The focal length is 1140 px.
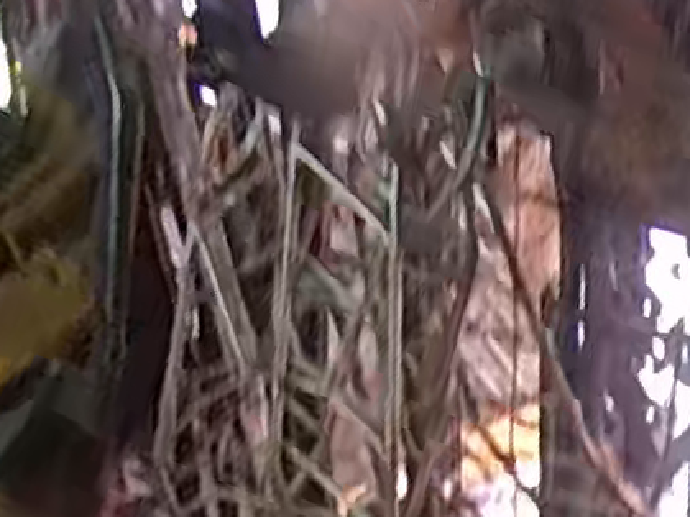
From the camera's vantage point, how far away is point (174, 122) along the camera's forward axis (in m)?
0.70

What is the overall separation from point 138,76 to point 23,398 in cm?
20.3

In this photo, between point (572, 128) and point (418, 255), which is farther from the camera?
point (418, 255)

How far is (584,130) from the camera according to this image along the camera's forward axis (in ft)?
2.09

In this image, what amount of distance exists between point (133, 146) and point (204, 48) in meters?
0.08

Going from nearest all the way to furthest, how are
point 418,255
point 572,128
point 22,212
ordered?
point 572,128 → point 22,212 → point 418,255

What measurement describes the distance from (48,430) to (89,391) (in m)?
0.04

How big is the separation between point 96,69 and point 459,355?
343mm

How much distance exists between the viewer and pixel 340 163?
0.78 meters

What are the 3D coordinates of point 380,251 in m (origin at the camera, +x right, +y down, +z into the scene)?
(0.026, -0.005, 0.825)

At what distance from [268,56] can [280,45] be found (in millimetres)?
17

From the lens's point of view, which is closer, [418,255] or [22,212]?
[22,212]

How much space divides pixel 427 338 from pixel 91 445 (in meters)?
0.25

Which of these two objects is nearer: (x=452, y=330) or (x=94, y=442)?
(x=94, y=442)

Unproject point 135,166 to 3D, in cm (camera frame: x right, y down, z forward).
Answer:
(-11.6, -5.2, 68.0)

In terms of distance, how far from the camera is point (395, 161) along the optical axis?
83.2cm

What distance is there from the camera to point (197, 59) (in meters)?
0.71

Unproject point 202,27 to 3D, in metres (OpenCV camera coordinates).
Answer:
(-0.082, -0.137, 0.700)

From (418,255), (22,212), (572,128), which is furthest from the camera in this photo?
(418,255)

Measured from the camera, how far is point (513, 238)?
2.589 ft

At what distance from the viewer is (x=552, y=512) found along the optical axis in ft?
2.34

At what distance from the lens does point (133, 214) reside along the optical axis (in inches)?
27.32

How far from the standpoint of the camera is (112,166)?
26.29 inches
